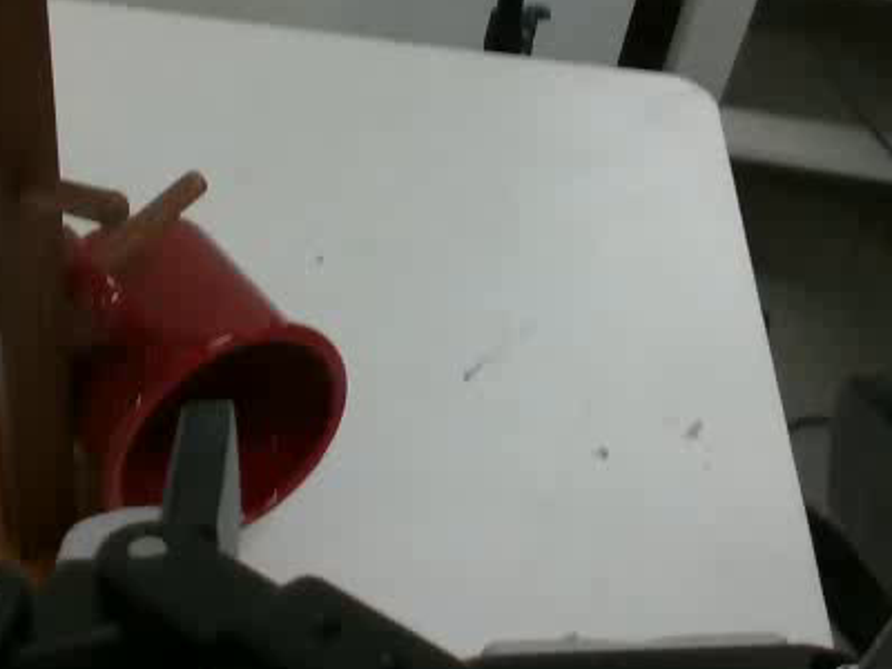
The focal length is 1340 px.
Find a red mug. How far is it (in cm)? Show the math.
Pixel: (188, 328)
Opposite edges: (77, 379), (341, 361)
Apparent span = sqrt((341 - 77)^2 + (379 - 361)^2) = 265 px
True span: about 9.4 cm
Depth = focal length * true span / apparent span = 1340 * 9.4 / 265 = 47.5 cm
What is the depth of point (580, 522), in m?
0.574
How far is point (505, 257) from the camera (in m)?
0.691
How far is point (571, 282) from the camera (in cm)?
68.3
